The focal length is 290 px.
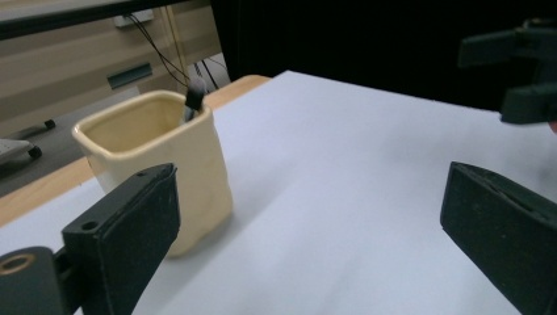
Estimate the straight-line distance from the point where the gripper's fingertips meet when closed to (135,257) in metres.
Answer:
0.07

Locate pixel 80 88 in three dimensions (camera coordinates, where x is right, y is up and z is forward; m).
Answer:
(-0.845, 0.294, 1.205)

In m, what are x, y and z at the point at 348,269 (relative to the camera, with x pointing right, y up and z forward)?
(0.053, -0.086, 0.218)

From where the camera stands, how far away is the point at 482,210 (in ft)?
0.25

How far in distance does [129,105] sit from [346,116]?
280 mm

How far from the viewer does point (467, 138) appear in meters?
0.34

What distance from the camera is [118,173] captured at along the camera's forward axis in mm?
176

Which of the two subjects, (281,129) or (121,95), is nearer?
(281,129)

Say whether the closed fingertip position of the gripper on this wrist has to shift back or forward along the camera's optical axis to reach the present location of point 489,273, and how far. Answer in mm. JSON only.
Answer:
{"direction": "back", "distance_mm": 37}

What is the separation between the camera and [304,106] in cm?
43.9

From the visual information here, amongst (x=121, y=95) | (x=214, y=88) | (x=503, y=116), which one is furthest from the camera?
(x=121, y=95)

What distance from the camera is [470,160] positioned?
1.007 ft

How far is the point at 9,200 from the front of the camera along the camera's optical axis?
342mm

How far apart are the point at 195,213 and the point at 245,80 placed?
426 mm

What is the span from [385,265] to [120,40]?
1418mm

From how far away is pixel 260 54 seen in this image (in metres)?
1.42

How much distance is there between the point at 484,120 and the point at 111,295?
43.9 centimetres

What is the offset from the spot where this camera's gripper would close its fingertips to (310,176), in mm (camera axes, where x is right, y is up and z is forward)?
(25, -13, 196)

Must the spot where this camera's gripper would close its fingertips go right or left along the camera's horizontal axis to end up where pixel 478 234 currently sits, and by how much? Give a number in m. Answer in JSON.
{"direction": "right", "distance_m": 0.046}

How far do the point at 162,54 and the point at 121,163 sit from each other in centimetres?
142.6

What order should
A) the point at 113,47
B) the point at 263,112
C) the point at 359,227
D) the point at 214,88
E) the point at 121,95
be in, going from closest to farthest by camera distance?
the point at 359,227 < the point at 263,112 < the point at 113,47 < the point at 214,88 < the point at 121,95

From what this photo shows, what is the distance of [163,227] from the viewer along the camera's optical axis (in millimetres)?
83

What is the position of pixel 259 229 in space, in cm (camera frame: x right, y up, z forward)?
(-1.8, -6.4, 25.7)

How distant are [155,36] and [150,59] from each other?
11.4 centimetres

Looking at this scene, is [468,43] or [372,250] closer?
[372,250]

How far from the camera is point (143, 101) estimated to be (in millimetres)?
239

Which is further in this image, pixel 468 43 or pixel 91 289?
pixel 468 43
